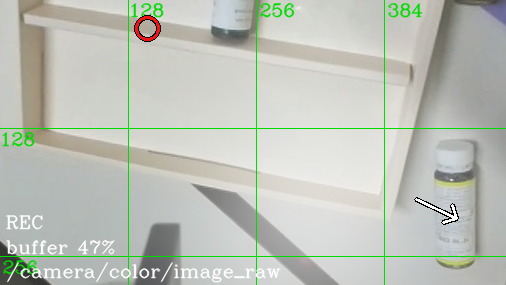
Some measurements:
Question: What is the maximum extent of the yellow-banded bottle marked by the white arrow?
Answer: 81 mm

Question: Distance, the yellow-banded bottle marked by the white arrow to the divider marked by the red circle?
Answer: 223 mm

